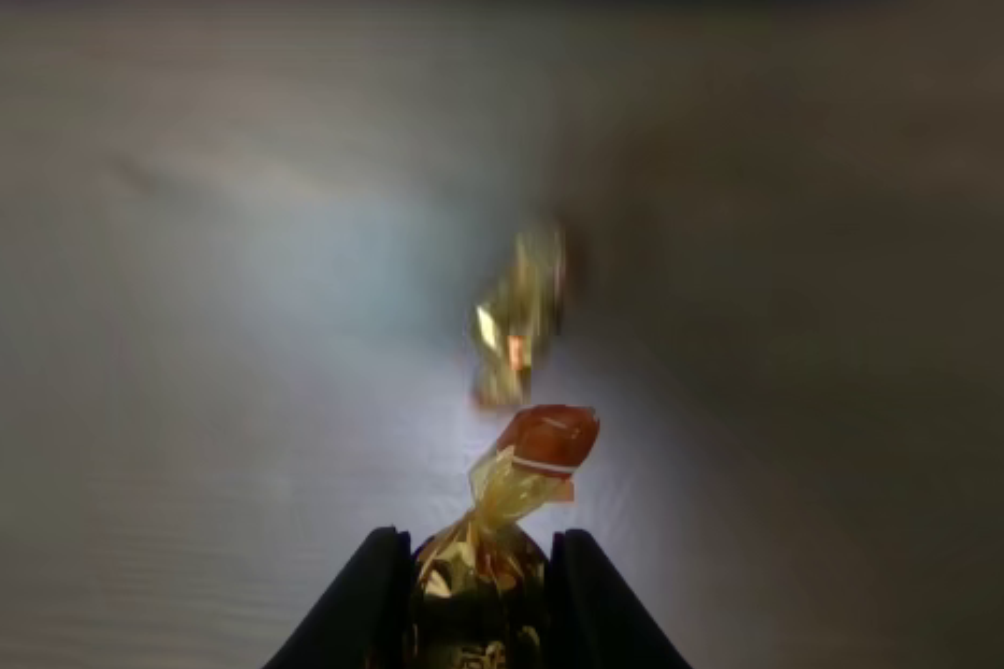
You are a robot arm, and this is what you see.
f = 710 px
If I'm looking through this camera, how far away is the gold foil-wrapped candy located at (480, 611)? (in mm) Tell me briefly.
Answer: It's 81mm away.
For a 60mm opening, is the gold-wrapped candy located at (523, 306) narrow enough?
Answer: Yes
What length does the gold-wrapped candy located at (523, 306) have? (in mm) Tell me briefly.
Answer: About 53mm.
